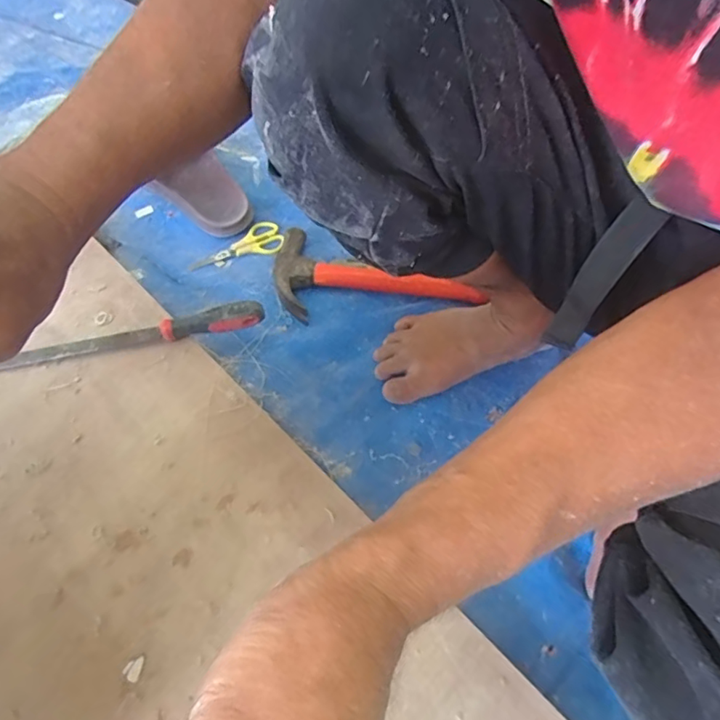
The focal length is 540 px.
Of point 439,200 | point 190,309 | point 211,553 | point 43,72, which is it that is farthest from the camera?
point 43,72

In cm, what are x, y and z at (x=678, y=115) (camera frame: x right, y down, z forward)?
(14.1, -10.9, 25.0)

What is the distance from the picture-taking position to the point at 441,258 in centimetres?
35.4

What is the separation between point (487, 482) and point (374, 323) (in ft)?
1.394

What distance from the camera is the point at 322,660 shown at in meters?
0.165

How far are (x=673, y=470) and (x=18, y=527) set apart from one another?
0.502 meters

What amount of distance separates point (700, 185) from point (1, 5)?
1.174 metres

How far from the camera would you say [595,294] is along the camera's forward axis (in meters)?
0.364

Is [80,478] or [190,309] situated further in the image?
[190,309]

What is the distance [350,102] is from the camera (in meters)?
0.255

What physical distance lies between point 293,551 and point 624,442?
1.050ft

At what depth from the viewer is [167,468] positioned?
49.4cm

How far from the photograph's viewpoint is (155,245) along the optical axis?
0.674 metres

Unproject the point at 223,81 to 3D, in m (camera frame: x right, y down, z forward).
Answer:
(-0.079, -0.161, 0.311)

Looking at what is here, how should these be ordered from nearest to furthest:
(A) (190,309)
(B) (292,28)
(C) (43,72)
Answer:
(B) (292,28) < (A) (190,309) < (C) (43,72)

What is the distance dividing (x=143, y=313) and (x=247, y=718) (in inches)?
19.64

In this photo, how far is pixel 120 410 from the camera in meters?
0.524

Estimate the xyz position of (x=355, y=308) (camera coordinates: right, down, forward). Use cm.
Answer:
(-0.6, -6.1, 64.4)

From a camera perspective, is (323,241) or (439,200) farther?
(323,241)

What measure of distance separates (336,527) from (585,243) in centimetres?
30.3

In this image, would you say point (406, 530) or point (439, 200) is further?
point (439, 200)

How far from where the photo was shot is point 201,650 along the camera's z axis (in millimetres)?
418

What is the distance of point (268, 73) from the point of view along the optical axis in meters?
0.278
